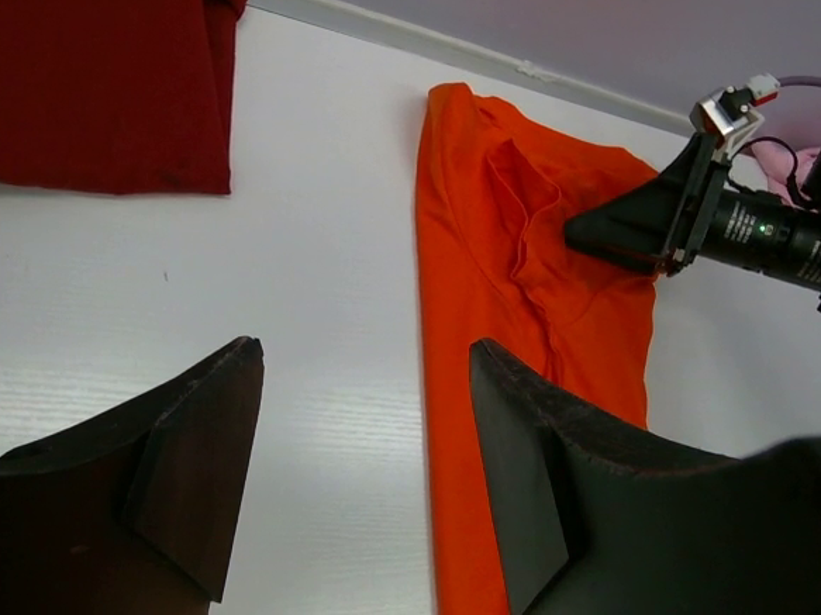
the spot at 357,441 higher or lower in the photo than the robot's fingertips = lower
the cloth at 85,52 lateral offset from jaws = 19.1 centimetres left
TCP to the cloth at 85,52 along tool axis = 26.1 centimetres
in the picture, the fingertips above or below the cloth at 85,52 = below
